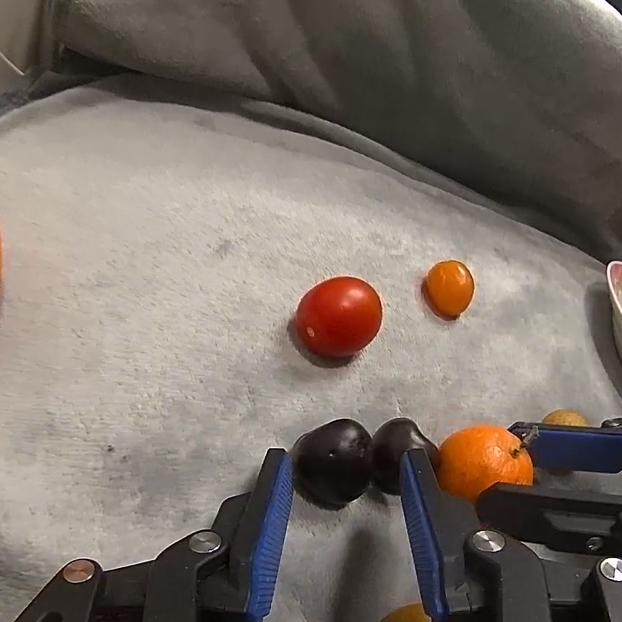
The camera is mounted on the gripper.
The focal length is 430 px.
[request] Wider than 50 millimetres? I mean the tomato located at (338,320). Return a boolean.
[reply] false
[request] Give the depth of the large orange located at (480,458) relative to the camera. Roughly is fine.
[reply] 13 centimetres
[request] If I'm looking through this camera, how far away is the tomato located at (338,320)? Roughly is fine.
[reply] 15 centimetres
